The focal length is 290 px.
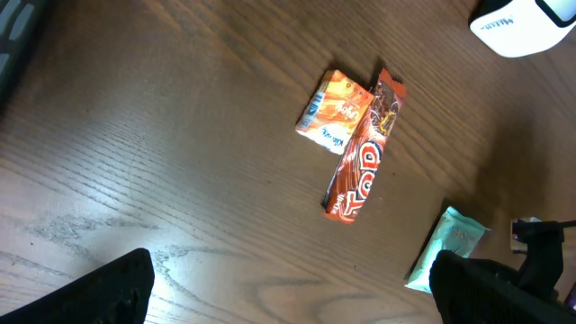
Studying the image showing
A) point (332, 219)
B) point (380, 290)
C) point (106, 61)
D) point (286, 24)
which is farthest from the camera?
point (380, 290)

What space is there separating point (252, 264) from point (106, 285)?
0.278m

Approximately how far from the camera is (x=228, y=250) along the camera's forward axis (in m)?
0.327

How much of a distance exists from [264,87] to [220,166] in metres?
0.093

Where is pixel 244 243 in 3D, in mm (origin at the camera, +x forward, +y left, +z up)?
(330, 52, -91)

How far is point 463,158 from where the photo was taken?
403 mm

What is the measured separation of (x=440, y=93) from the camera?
365 millimetres

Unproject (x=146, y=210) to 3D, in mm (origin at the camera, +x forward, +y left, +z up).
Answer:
(289, 143, -47)

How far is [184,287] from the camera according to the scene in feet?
1.052

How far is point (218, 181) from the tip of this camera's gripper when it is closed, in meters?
0.222

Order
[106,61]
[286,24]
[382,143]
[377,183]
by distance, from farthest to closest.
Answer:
[377,183] > [382,143] > [286,24] > [106,61]

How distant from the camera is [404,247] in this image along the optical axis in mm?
407

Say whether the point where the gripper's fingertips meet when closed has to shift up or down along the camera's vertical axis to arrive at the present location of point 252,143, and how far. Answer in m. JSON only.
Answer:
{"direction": "up", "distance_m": 0.054}

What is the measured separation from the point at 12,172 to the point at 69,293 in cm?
26.2

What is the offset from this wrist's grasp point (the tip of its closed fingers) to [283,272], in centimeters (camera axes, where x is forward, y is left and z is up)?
(26.0, 0.8, -10.0)

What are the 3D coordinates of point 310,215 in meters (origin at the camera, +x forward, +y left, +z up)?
(0.348, -0.023, -0.063)

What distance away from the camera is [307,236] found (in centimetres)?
35.4

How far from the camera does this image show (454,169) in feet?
1.318

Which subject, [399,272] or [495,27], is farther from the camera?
[399,272]

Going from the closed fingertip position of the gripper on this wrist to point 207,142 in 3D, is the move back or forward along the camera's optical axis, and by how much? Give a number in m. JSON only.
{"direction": "forward", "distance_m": 0.197}

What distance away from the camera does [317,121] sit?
11.56 inches

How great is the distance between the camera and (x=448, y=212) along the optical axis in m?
0.414

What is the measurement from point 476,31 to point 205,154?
0.354 metres

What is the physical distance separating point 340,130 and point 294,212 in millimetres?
111

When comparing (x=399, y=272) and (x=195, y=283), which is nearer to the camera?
(x=195, y=283)

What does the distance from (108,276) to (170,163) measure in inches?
8.73
